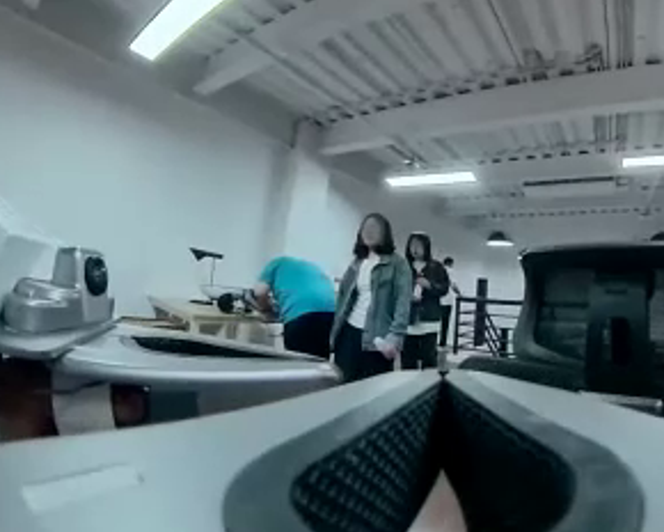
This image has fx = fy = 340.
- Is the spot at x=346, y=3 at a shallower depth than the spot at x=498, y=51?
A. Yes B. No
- A
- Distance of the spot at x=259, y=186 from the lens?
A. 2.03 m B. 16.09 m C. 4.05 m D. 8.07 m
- C
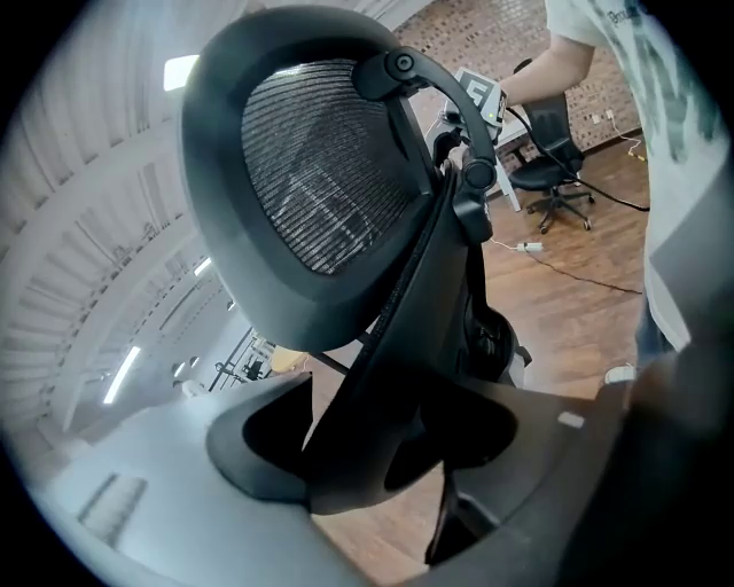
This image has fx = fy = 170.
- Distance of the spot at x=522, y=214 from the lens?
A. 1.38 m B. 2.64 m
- A
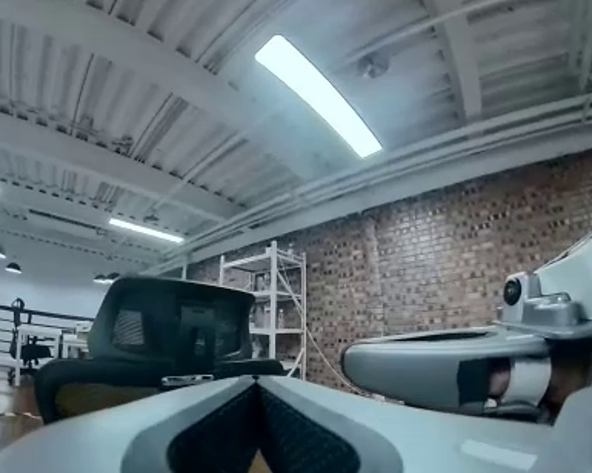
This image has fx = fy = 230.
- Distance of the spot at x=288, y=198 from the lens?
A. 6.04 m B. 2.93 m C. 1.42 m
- B
